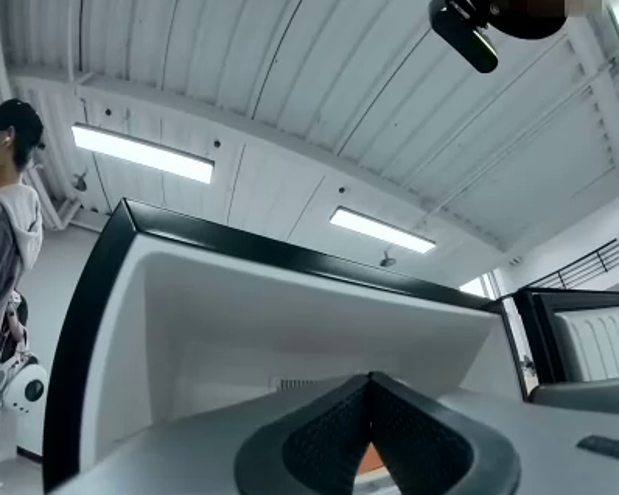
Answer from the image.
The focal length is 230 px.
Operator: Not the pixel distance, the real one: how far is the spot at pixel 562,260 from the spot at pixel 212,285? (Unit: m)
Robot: ~8.82 metres
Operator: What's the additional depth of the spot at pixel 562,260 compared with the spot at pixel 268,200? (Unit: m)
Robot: ~2.14 metres
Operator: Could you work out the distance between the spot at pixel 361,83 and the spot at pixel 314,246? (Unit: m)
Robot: ~2.02 metres
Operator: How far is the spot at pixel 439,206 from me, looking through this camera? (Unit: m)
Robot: ~2.14 metres
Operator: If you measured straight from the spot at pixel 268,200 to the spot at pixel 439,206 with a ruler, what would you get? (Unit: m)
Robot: ~1.75 metres
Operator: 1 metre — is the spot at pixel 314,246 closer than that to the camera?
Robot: no
